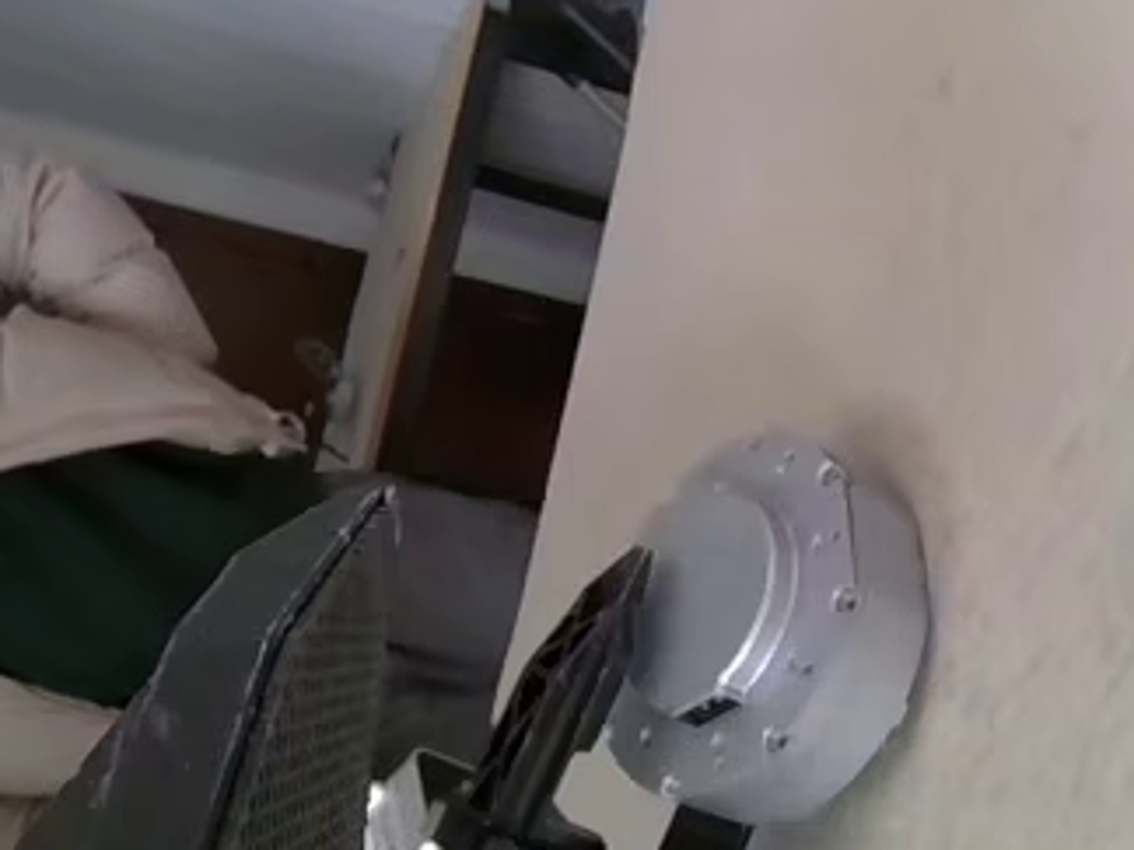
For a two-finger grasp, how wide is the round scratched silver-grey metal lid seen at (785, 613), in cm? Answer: 6.7
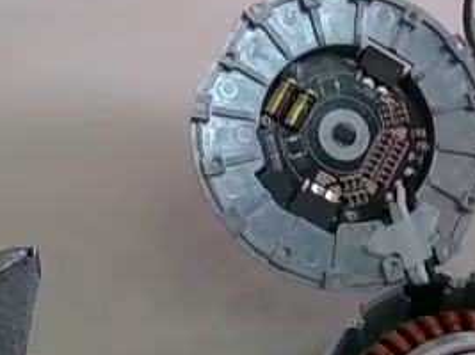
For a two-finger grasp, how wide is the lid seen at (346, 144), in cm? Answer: 8.4
